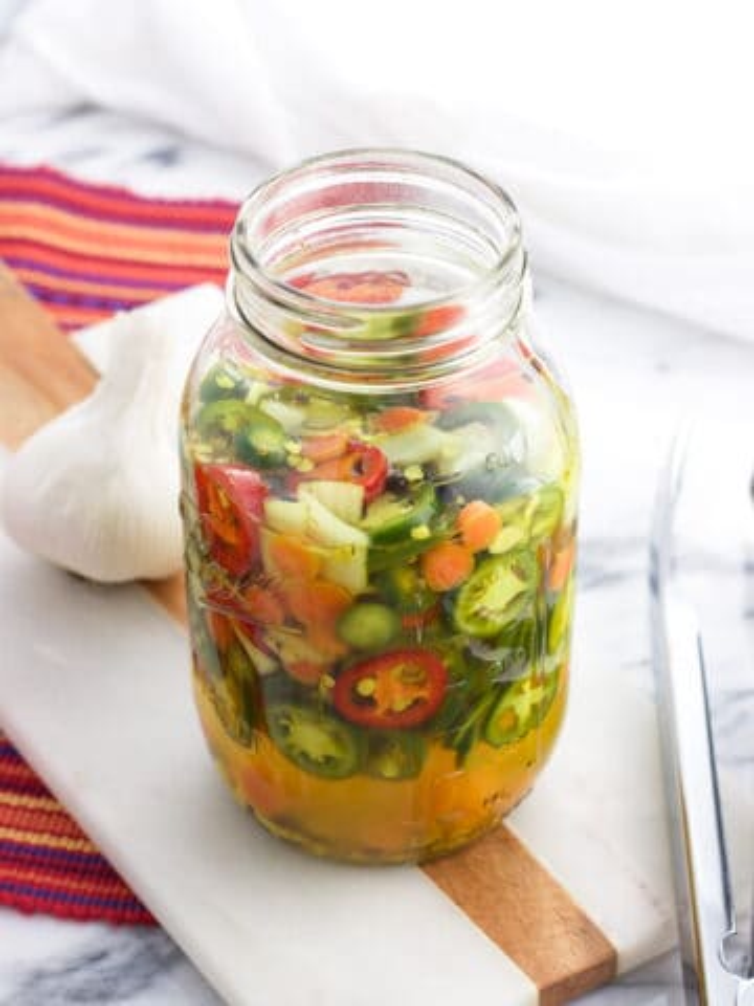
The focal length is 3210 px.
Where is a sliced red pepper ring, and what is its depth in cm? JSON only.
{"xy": [357, 286], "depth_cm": 79.1}
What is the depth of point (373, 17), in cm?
103.3
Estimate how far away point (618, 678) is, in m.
0.860
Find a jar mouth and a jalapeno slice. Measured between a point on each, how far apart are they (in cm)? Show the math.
Jar mouth: at (375, 239), depth ≈ 78.7 cm
Jalapeno slice: at (392, 690), depth ≈ 75.2 cm
Difference in the image plane ≈ 10.8 cm
Depth difference = 78.7 - 75.2 = 3.5 cm
Total distance = sqrt(difference in the image plane^2 + depth difference^2) = sqrt(10.8^2 + 3.5^2) = 11.4 cm
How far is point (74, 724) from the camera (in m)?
0.842
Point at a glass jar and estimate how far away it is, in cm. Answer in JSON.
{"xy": [378, 510], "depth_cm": 72.7}
